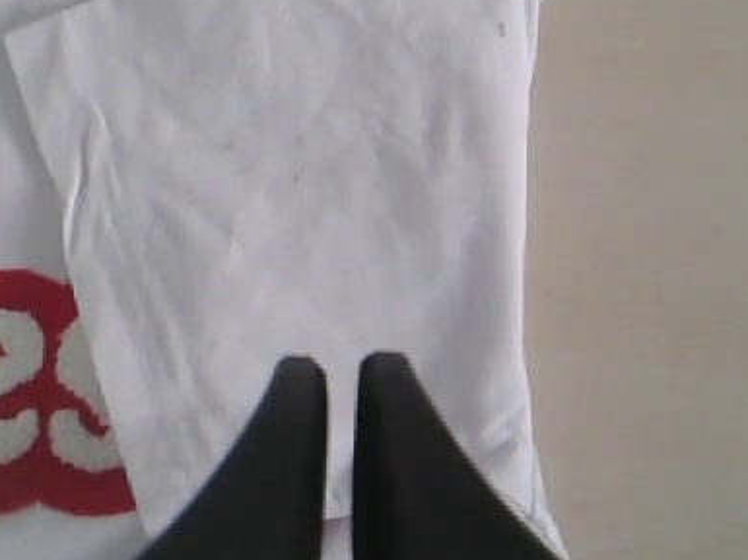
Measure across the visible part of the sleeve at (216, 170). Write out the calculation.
Physical size ~ 14.5 cm
Edge pixels: (46, 164), (526, 182)
Apparent size = sqrt((526 - 46)**2 + (182 - 164)**2) = 480 px
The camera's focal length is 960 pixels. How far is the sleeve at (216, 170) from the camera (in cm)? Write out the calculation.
Depth = focal length * physical size / apparent size = 960 * 14.5 / 480 = 29.0 cm
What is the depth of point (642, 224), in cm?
28.1
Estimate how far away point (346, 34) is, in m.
0.29
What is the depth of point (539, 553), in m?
0.08
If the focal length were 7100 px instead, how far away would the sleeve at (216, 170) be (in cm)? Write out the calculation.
Depth = focal length * physical size / apparent size = 7100 * 14.5 / 480 = 214.5 cm
